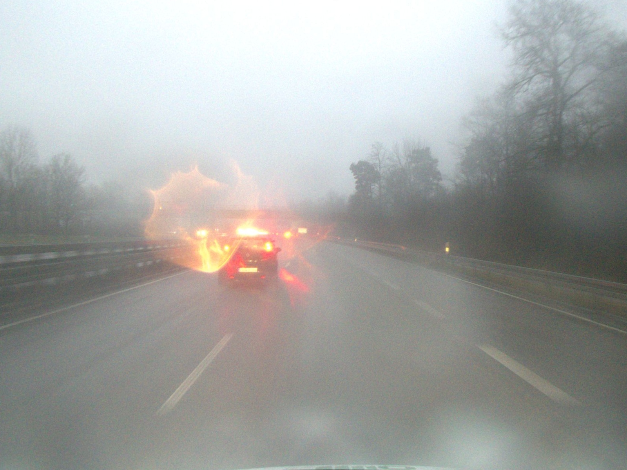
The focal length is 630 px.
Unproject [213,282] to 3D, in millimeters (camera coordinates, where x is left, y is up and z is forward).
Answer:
(2534, -1140, 16158)

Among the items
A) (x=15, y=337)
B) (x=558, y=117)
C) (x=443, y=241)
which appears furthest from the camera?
(x=558, y=117)

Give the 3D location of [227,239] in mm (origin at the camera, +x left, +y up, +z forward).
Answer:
(2216, -122, 16418)

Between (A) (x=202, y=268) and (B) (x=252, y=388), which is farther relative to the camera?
(A) (x=202, y=268)

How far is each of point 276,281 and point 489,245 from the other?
32.1 meters

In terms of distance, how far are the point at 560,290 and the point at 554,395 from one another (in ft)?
40.0

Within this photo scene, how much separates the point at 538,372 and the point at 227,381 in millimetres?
3505

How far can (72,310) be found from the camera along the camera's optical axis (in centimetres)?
1254

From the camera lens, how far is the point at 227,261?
16.3 meters

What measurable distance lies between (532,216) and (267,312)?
24.4m

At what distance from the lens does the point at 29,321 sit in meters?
11.0

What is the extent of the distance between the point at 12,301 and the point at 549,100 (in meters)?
33.4

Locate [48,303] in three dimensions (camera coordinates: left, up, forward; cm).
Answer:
(540, -133, 1309)

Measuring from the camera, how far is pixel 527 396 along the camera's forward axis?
6.22 metres

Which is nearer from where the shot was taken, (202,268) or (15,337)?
(15,337)

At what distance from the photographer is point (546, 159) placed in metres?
35.1

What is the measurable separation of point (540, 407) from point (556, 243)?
1181 inches

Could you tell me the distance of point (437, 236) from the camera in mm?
30628

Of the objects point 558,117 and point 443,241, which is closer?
point 443,241

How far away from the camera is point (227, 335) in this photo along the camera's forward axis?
372 inches

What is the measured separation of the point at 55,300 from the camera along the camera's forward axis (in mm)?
13416

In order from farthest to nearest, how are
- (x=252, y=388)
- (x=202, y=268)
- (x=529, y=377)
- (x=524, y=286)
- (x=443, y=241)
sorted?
1. (x=443, y=241)
2. (x=524, y=286)
3. (x=202, y=268)
4. (x=529, y=377)
5. (x=252, y=388)

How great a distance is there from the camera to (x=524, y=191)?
36237 mm
